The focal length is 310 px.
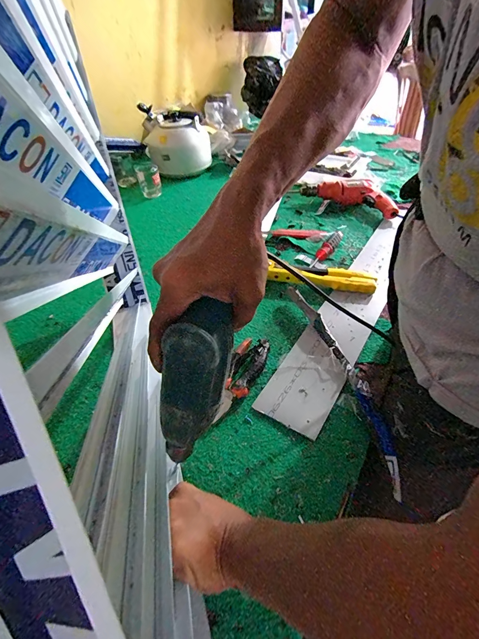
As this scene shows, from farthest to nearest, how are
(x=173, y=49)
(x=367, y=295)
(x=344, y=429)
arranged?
(x=173, y=49), (x=367, y=295), (x=344, y=429)

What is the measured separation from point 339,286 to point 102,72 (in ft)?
4.00

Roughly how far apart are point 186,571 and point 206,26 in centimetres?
193.4

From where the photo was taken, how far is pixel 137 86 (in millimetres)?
1265

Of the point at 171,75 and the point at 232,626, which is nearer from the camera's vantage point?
the point at 232,626

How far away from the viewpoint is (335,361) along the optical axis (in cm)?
48.7

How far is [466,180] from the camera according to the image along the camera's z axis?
0.18 metres

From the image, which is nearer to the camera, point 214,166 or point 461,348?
point 461,348

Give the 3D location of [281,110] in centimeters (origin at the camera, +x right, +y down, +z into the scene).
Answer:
(3.6, -18.0, 26.5)

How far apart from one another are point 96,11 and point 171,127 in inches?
18.91

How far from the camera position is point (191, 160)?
3.494 feet

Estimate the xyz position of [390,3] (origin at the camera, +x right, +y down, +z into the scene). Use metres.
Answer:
(0.128, -0.267, 0.260)

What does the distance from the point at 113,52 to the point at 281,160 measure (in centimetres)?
133.0

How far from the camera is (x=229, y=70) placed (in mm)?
1626

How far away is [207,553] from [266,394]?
22.5cm

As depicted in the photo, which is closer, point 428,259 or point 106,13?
point 428,259

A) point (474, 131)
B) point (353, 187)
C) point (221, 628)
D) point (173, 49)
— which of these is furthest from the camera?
point (173, 49)

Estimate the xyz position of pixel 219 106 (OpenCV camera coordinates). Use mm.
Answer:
(-92, -1002, 1444)

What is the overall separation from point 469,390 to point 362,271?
0.40m

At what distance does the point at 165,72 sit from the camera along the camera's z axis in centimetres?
132.4

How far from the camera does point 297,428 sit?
1.415 feet

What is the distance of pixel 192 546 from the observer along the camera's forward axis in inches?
11.03

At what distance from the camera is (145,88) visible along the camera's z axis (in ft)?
4.23
